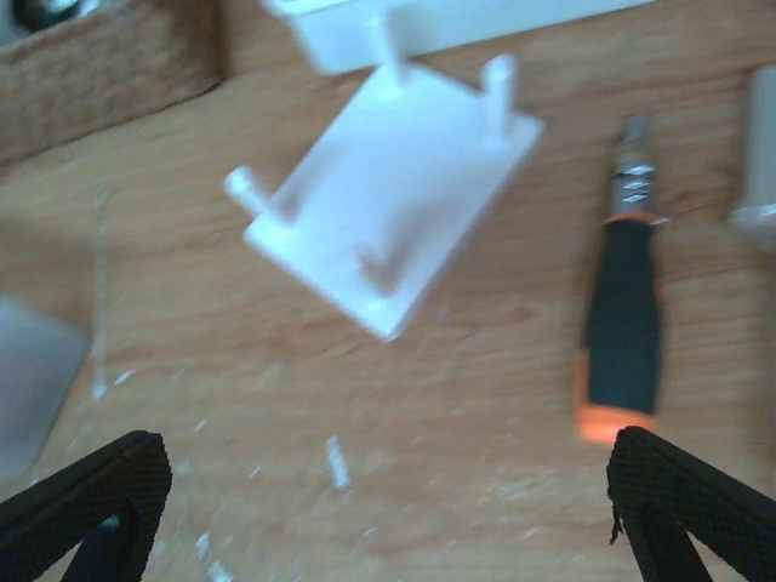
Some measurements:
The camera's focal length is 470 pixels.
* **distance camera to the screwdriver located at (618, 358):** 0.218 m.
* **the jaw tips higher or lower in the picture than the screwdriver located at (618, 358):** Lower.
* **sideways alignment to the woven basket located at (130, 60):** 0.177 m left.
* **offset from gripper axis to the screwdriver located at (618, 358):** 0.106 m right, 0.055 m down.
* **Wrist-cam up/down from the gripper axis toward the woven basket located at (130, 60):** Up.
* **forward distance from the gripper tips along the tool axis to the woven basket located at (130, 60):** 0.275 m.
